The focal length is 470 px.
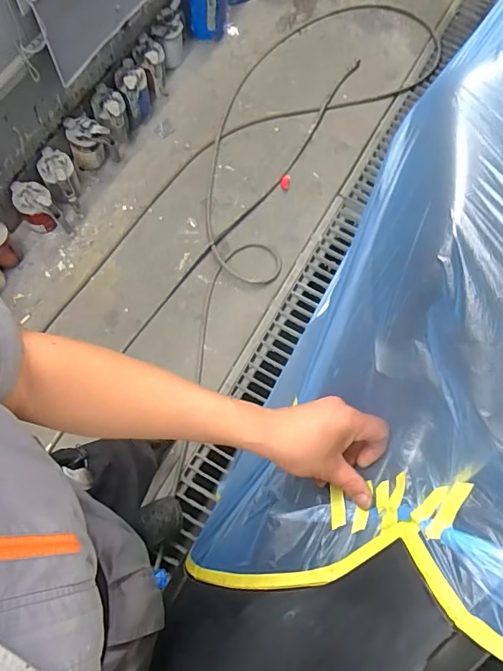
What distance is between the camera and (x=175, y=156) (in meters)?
1.758

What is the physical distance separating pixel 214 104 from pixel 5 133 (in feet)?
2.616

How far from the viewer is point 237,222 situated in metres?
1.680

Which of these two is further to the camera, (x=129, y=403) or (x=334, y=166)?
(x=334, y=166)

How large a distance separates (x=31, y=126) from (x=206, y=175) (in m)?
0.589

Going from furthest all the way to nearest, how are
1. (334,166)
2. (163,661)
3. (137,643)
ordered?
(334,166) > (163,661) > (137,643)

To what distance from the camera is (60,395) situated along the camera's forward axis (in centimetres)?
38.5

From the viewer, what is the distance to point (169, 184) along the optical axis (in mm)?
1718

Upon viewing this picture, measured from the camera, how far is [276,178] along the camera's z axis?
1.756 m

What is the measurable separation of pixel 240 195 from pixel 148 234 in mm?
365

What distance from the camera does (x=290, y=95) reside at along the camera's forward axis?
1.871m

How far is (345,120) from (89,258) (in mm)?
1128

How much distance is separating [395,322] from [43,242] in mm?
1511

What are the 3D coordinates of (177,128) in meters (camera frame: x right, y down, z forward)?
(-0.284, -0.790, 1.819)

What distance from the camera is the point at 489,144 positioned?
1.217 feet

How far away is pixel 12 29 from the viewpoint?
1244 millimetres

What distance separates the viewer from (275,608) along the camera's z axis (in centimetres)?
44.3

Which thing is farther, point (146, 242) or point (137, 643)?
point (146, 242)

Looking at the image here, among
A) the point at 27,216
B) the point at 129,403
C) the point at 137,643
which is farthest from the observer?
the point at 27,216

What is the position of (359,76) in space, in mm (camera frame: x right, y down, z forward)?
(424, -1016, 1903)

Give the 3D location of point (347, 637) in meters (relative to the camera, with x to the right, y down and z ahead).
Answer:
(0.081, 0.255, 0.385)

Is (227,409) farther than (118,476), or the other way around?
(118,476)

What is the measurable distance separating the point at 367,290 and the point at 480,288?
0.122m
